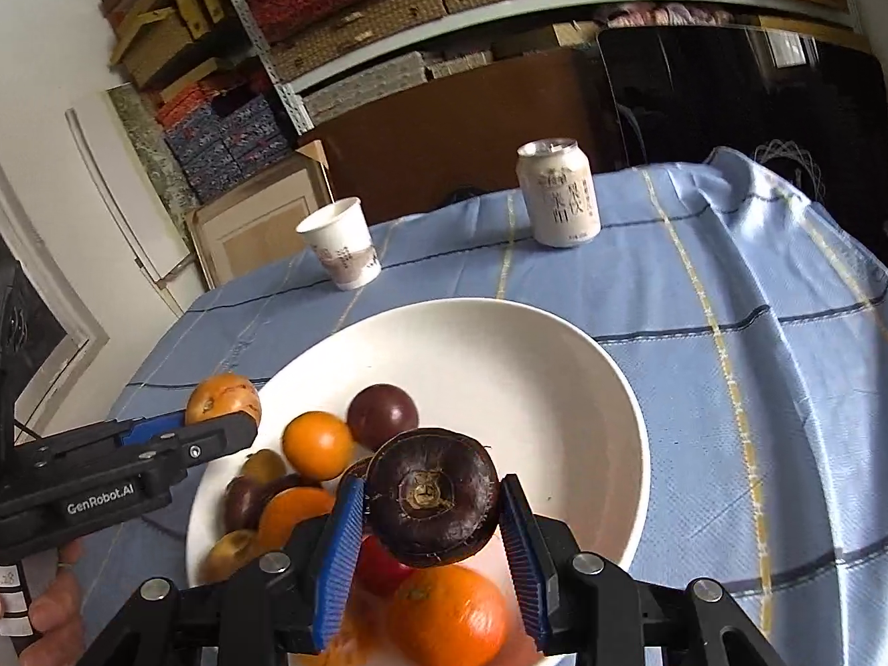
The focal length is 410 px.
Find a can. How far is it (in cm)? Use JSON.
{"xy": [555, 177], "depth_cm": 29.7}
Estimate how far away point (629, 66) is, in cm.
70.5
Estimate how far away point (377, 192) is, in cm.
117.3
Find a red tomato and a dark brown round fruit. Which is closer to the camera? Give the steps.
Red tomato: at (380, 573), depth ~ 15.8 cm
Dark brown round fruit: at (432, 482), depth ~ 11.7 cm
Depths: 11.7 < 15.8
Closer to the camera: dark brown round fruit
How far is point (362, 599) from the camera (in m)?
0.159
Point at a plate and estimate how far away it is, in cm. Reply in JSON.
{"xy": [503, 373], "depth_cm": 24.9}
